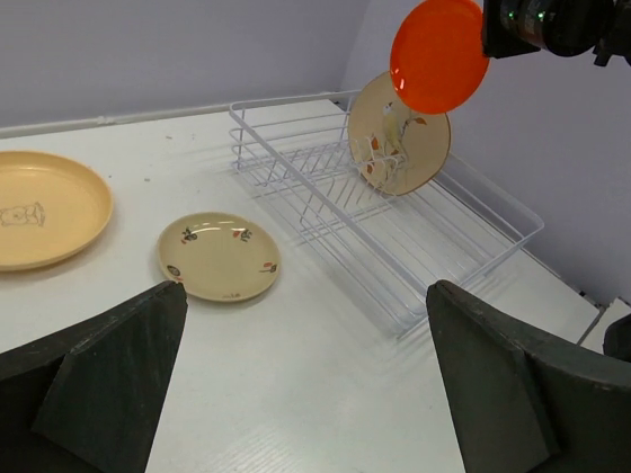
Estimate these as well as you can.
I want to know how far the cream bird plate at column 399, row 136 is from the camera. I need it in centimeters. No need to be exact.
Around 73 centimeters
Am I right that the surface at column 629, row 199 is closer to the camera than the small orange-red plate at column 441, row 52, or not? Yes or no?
No
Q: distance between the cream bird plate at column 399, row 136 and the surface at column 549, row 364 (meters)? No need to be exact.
Around 0.69 meters
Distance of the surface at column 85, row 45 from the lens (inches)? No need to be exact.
Around 25 inches
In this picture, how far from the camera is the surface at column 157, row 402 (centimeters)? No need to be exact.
Around 13 centimeters
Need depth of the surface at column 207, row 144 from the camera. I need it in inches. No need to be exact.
Around 29 inches
